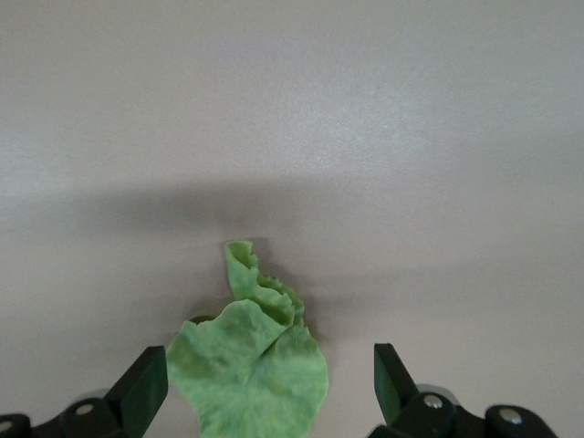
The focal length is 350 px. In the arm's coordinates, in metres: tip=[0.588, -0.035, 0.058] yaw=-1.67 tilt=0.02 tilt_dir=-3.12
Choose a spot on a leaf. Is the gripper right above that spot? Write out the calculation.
Leaf: at (251, 370)
Where the gripper would land: (275, 306)
Gap right in the image: about -0.017 m
Gap up in the image: about -0.044 m
Image right, in the arm's axes = (cos(yaw), sin(yaw)) = (cos(-1.67), sin(-1.67)) = (-0.099, -0.995)
Image up, in the arm's axes = (-sin(yaw), cos(yaw)) = (0.995, -0.099)
Move = gap right * image right + gap up * image up = -0.017 * (-0.099, -0.995) + (-0.044) * (0.995, -0.099) = (-0.042, 0.021) m
New position = tip + move = (0.588, -0.035) + (-0.042, 0.021) = (0.546, -0.014) m
Distance to move = sqrt((-0.042)^2 + 0.021^2) = 0.047 m
Lined up (within 0.02 m)? 0.047 >= 0.02, so no
